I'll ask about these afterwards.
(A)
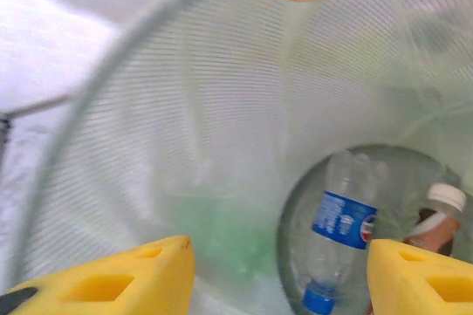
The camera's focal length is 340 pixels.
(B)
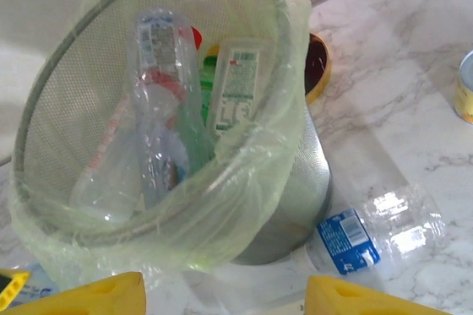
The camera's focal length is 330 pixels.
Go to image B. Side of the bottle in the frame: right.
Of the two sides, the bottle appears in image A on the right.
